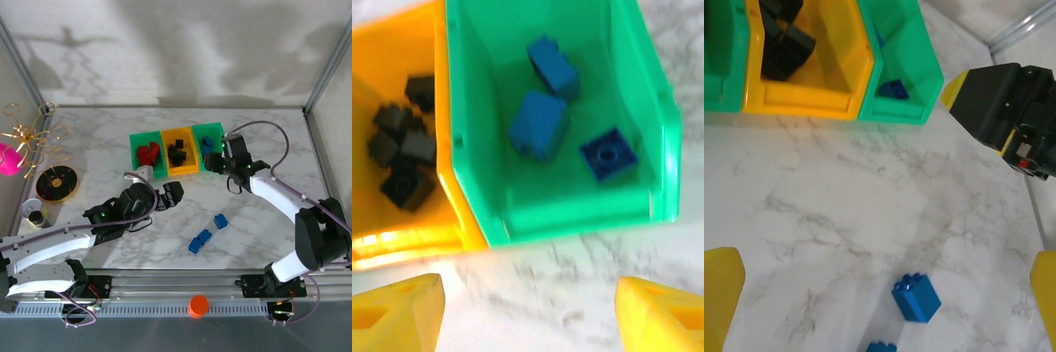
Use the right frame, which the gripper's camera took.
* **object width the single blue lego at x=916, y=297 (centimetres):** 4
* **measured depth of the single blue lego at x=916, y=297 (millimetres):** 294
